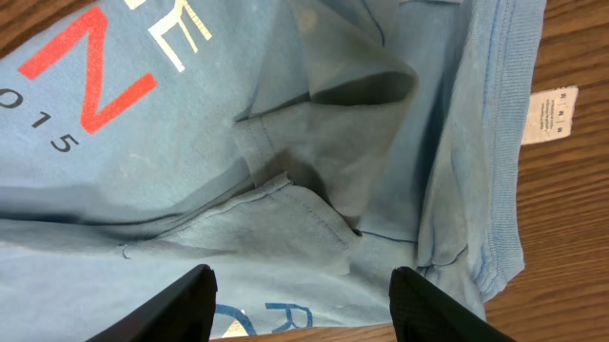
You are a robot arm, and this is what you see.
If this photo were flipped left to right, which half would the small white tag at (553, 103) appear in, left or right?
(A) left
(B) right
(A)
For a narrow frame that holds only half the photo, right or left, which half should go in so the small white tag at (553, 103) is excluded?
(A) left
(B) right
(A)
